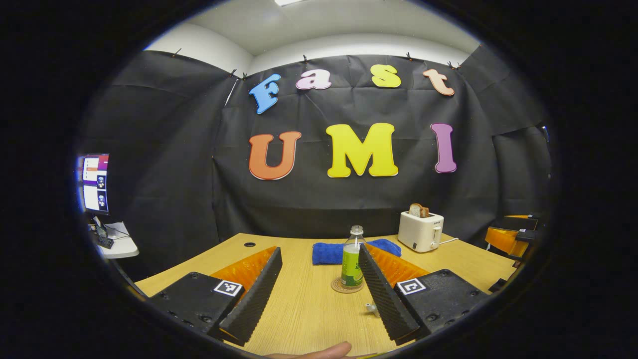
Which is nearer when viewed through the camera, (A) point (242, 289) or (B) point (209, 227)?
(A) point (242, 289)

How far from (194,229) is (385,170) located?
997mm

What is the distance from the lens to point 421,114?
61.1cm

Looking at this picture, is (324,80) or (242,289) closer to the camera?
(242,289)

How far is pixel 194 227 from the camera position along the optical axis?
0.60 metres

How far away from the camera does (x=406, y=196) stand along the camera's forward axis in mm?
637

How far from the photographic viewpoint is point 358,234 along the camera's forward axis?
312mm

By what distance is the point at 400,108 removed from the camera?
2.111 feet

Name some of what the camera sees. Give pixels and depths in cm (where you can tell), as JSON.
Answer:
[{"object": "lit monitor", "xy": [94, 182]}, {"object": "teapot", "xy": [370, 307]}, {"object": "folded blue towel", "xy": [329, 252], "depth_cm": 52.6}, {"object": "round coaster", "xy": [343, 289], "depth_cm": 30.9}, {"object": "clear water bottle", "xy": [352, 259]}, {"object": "white toaster", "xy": [421, 230], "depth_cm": 45.4}]

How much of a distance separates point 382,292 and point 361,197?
1.998ft

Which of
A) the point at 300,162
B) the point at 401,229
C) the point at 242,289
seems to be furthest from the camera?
the point at 300,162

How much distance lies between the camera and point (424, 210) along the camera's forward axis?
50.8 cm

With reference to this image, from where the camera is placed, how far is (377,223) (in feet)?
2.18

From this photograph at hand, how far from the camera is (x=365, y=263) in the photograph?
12.2 cm

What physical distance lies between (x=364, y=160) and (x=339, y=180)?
15.0cm

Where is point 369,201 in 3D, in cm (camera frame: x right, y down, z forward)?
(22.1, 9.7, 65.8)

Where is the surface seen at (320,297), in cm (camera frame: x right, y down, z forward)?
(0.3, 31.1, 28.0)

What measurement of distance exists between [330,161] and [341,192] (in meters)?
0.17
